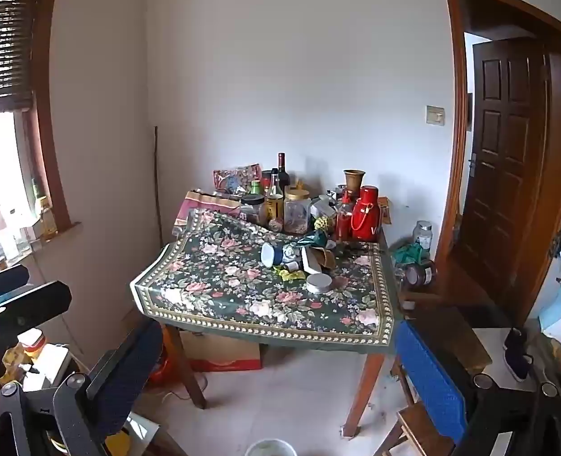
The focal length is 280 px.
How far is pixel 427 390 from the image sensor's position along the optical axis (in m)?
0.07

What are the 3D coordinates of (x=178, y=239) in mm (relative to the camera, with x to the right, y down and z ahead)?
(-378, 41, 978)

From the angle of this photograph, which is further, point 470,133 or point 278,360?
point 470,133

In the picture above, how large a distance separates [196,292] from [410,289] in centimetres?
93.0

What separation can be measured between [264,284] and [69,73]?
1131mm

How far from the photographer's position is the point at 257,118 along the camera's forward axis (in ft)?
4.05

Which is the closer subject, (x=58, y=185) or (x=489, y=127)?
(x=58, y=185)

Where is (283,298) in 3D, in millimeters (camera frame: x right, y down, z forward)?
(8, 179, 687)

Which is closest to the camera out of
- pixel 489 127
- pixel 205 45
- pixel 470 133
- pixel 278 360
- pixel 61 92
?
pixel 61 92

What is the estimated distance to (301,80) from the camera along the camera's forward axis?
3.668 feet

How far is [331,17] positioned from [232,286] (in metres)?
1.18

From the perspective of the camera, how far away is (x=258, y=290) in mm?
723

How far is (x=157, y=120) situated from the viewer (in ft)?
4.37

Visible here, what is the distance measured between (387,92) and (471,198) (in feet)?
4.70

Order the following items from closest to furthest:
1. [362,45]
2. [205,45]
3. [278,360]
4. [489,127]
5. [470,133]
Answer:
1. [362,45]
2. [205,45]
3. [278,360]
4. [489,127]
5. [470,133]

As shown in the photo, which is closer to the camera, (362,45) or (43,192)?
(43,192)

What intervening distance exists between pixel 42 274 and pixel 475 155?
2781mm

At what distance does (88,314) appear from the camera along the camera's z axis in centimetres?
95.6

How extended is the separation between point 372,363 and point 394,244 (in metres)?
0.77

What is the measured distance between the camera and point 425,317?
3.093 ft

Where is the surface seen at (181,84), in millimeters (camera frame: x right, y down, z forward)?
(-506, -749, 1231)

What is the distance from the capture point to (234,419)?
1.00 meters

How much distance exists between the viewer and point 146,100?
4.163ft
